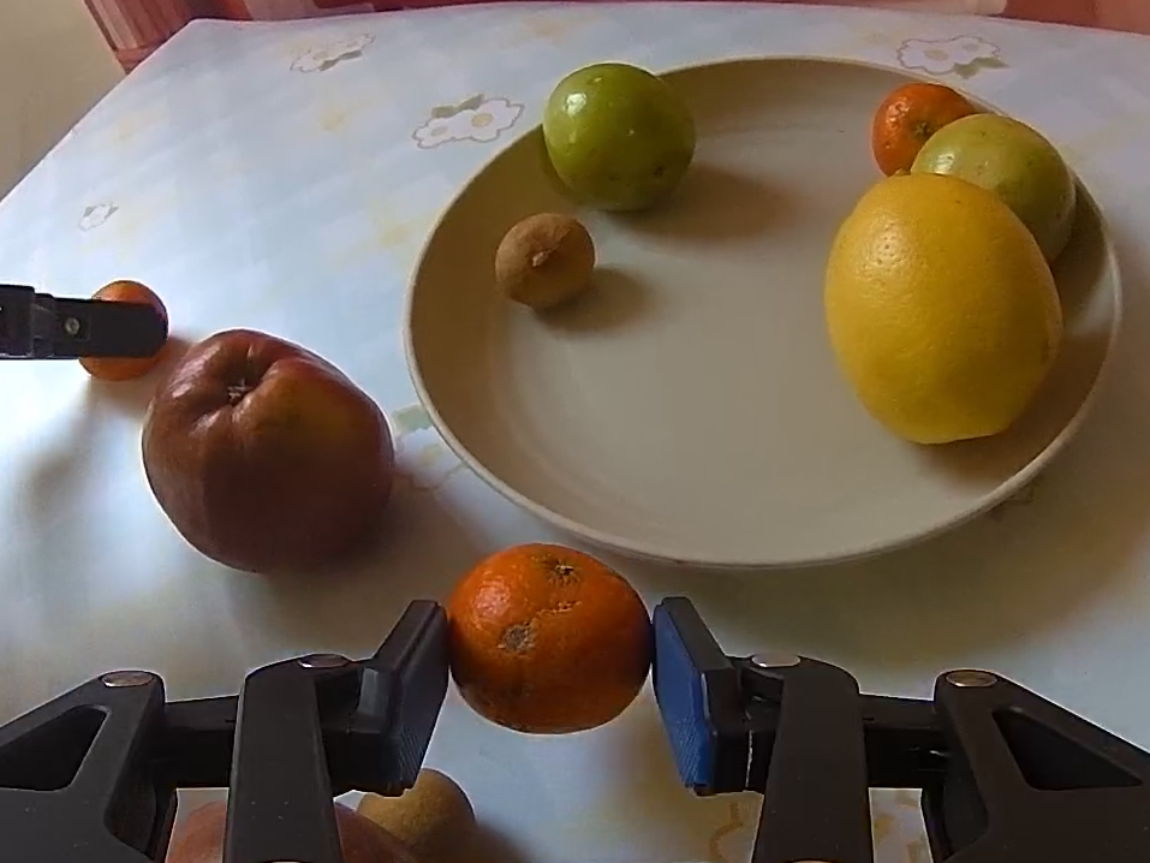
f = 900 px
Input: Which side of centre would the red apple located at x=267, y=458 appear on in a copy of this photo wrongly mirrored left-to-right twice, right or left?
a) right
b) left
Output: b
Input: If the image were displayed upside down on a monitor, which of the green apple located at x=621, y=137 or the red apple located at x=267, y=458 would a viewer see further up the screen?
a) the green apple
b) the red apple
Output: b
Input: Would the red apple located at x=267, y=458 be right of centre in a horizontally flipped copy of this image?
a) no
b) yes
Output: b
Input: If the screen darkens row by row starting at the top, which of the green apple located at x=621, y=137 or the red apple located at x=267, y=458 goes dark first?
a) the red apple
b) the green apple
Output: b
